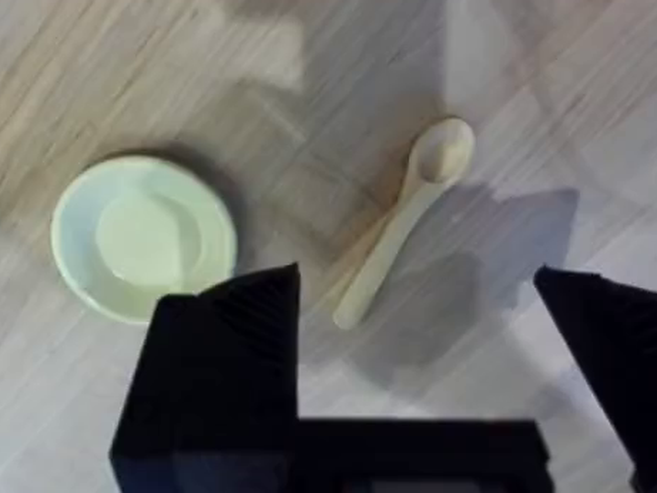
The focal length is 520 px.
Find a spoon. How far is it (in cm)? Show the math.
Location: (443, 144)
Edge pixels: (356, 325), (458, 120)
Size in pixels = √((458 − 356)² + (325 − 120)²) = 229 px
True size ≈ 10.7 cm
Distance from the camera = focal length × true size / size in pixels = 520 × 10.7 / 229 = 24.3 cm
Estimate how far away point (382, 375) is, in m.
0.276
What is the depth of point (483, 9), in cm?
21.0
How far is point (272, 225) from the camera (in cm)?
24.0
